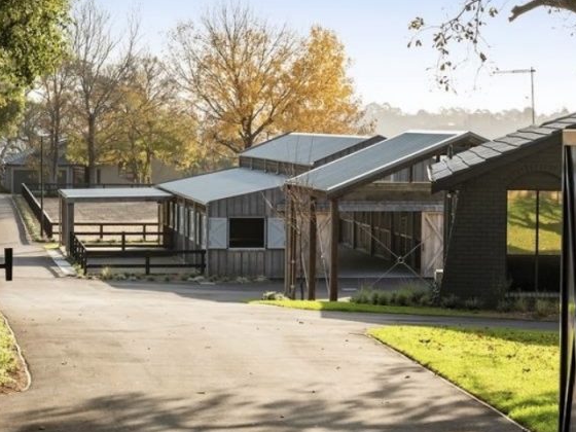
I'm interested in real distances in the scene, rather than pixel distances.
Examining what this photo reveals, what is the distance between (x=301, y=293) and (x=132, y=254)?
39.6 ft

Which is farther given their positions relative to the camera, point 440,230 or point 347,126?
point 347,126

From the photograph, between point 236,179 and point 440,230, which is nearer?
point 440,230

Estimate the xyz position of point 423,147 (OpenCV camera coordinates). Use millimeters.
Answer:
(3635, -1837, 35173)

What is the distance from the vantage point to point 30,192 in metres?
66.5

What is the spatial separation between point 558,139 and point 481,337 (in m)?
8.79

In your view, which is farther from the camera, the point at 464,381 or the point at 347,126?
the point at 347,126

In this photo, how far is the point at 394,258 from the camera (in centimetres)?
4297

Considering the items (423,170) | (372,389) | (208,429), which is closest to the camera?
(208,429)

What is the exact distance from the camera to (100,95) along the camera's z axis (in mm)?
73193

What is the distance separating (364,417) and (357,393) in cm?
143

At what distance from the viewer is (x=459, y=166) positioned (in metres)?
28.8

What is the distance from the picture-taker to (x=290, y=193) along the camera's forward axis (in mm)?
36418

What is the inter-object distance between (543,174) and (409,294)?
4141 mm

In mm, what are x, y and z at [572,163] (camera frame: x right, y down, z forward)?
(2148, -400, 9882)

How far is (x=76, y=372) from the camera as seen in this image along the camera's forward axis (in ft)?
50.0

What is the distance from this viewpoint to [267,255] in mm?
42083

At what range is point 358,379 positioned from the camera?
15.5 m

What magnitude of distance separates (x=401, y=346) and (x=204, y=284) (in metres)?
21.2

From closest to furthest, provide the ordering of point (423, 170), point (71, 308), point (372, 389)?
point (372, 389)
point (71, 308)
point (423, 170)

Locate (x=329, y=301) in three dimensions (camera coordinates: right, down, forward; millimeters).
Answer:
(954, 1967, 29927)

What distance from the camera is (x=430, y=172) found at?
31.8 m

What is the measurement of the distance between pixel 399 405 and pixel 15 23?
7037mm
